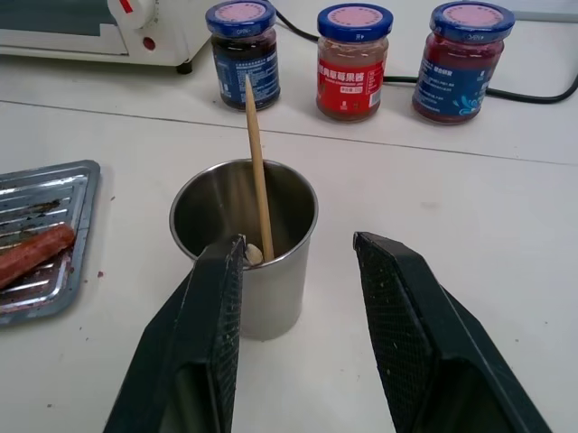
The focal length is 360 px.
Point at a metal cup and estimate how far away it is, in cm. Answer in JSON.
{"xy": [213, 207], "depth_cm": 18.1}
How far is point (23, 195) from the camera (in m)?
0.278
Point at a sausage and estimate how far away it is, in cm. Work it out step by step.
Position in the image: (21, 259)
Edges: (24, 241), (39, 263)
Size in the image = √((39 − 24)² + (263 − 241)²) = 27 px
Real size ≈ 1.7 cm
Depth = focal length × real size ÷ size in the image = 360 × 1.7 ÷ 27 = 22.7 cm
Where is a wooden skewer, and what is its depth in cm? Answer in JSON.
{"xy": [249, 105], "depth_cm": 17.0}
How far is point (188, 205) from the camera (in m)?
0.165
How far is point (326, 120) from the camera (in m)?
0.346
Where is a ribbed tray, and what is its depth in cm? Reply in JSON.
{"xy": [41, 198], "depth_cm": 27.4}
